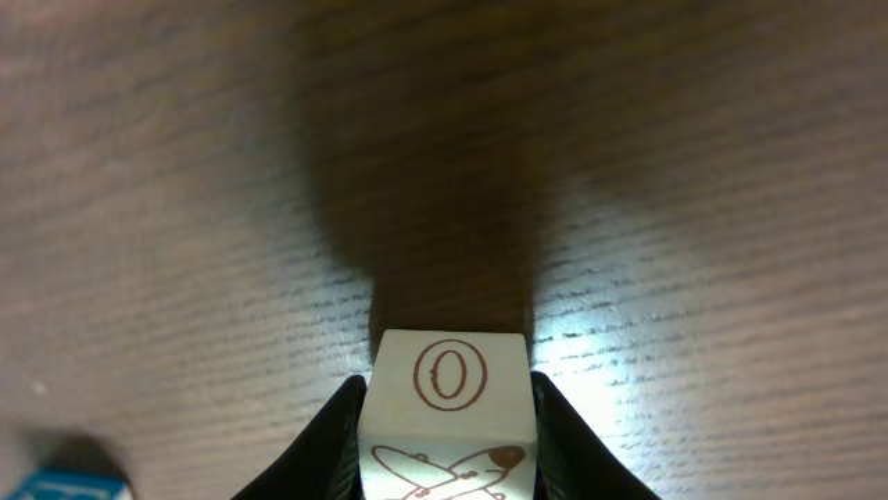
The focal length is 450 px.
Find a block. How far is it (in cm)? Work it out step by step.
Pixel: (448, 417)
Edge pixels: (361, 415), (534, 415)
Size in pixels = 534 - 361 = 173 px
True size ≈ 3.0 cm
Distance from the camera = focal length × true size / size in pixels = 450 × 3.0 / 173 = 7.8 cm
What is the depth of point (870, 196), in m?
0.081
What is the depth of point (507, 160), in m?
0.084
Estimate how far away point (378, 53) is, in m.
0.078
